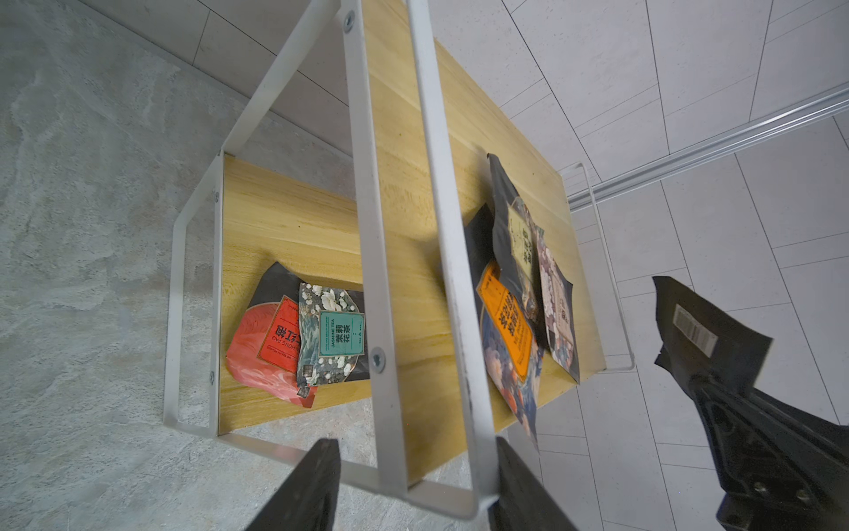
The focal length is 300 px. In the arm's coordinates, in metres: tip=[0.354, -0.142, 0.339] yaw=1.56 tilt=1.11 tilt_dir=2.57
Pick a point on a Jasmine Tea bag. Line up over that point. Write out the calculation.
Jasmine Tea bag: at (340, 336)
Going straight down, the gripper lands at: (412, 446)
Error right in the picture ≈ 0.066 m (as if seen from straight overhead; perspective puts the point's pixel left of the landing spot)
Error up in the picture ≈ 0.067 m
Picture right, in the arm's axes = (cos(yaw), sin(yaw)) = (cos(1.56), sin(1.56)) = (0.011, 1.000)
Picture up, in the arm's axes = (-sin(yaw), cos(yaw)) = (-1.000, 0.011)
Move = error right × picture right + error up × picture up = 0.066 × (0.011, 1.000) + 0.067 × (-1.000, 0.011) = (-0.066, 0.067) m
Target = tip + move = (0.354, -0.142) + (-0.066, 0.067) = (0.288, -0.075) m
Distance to move = √((-0.066)² + 0.067²) = 0.094 m
Already lined up (within 0.02 m)? 0.094 ≥ 0.02, so no
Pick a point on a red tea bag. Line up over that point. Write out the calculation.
Red tea bag: at (261, 349)
Going straight down, the gripper lands at: (412, 446)
Error right in the picture ≈ 0.005 m (as if seen from straight overhead; perspective puts the point's pixel left of the landing spot)
Error up in the picture ≈ 0.048 m
Picture right, in the arm's axes = (cos(yaw), sin(yaw)) = (cos(1.56), sin(1.56)) = (0.011, 1.000)
Picture up, in the arm's axes = (-sin(yaw), cos(yaw)) = (-1.000, 0.011)
Move = error right × picture right + error up × picture up = 0.005 × (0.011, 1.000) + 0.048 × (-1.000, 0.011) = (-0.048, 0.006) m
Target = tip + move = (0.354, -0.142) + (-0.048, 0.006) = (0.306, -0.136) m
Distance to move = √((-0.048)² + 0.006²) = 0.048 m
Already lined up (within 0.02 m)? 0.048 ≥ 0.02, so no
